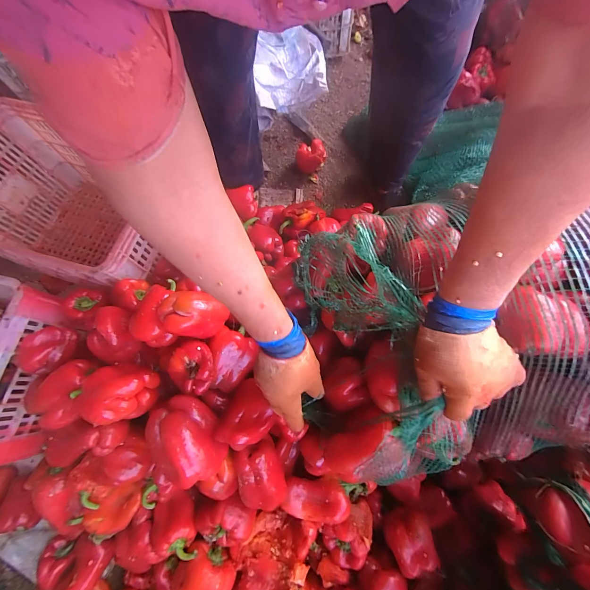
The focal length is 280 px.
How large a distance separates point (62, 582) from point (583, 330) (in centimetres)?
94.8

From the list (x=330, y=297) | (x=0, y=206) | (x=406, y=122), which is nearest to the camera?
(x=330, y=297)

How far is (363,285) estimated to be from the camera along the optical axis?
0.37 meters

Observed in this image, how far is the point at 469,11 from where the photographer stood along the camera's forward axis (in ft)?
1.39

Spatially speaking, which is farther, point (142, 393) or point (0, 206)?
point (0, 206)

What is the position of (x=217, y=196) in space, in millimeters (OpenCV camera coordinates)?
(-74, -95, 268)

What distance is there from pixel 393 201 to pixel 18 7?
81.4cm

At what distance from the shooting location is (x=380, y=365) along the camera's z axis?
1.296 feet

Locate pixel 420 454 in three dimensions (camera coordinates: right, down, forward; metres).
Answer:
(0.178, 0.227, 0.393)

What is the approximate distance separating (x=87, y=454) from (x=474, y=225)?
0.69m

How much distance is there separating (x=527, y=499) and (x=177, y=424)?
20.51 inches

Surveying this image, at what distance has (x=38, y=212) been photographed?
0.82m

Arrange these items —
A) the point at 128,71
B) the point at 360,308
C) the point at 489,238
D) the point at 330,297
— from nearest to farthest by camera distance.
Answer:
the point at 128,71 → the point at 489,238 → the point at 360,308 → the point at 330,297

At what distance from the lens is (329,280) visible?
40.3cm

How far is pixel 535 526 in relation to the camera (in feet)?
1.25

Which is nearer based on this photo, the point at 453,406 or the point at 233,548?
the point at 453,406

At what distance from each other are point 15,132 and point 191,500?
3.308ft

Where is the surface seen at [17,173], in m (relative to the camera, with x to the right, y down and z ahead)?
(-0.759, -0.332, 0.758)

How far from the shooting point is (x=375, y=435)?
1.190 ft

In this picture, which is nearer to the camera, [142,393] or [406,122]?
[142,393]

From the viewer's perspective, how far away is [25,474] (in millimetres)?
646

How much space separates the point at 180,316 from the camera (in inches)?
16.82

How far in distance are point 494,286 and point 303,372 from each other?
0.23 metres
